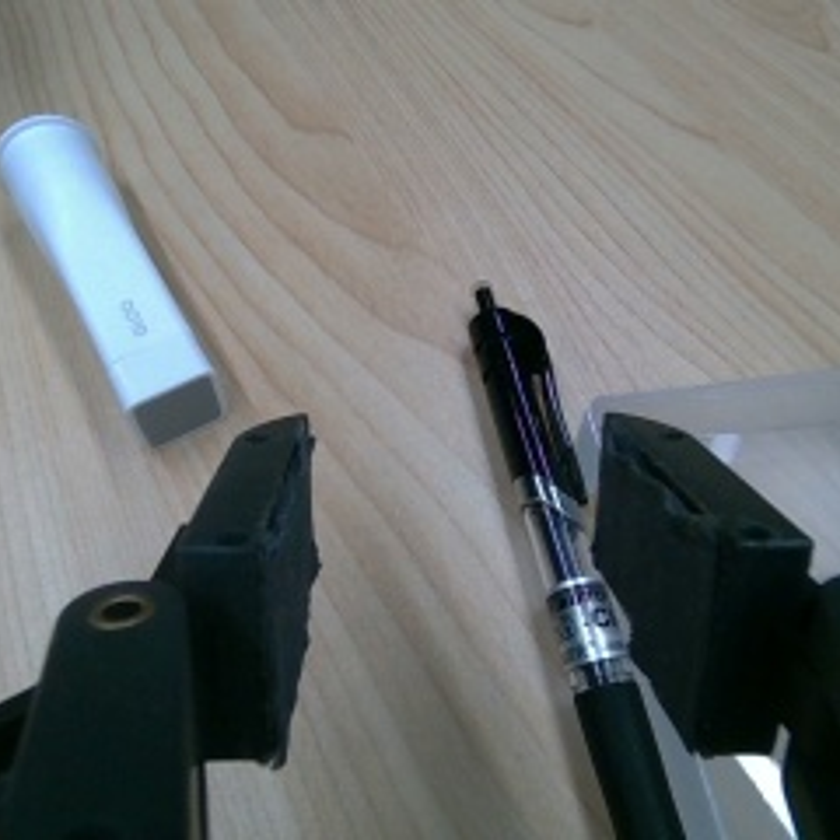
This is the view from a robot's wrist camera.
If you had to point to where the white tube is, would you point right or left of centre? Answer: left
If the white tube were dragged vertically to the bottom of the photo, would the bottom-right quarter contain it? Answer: no
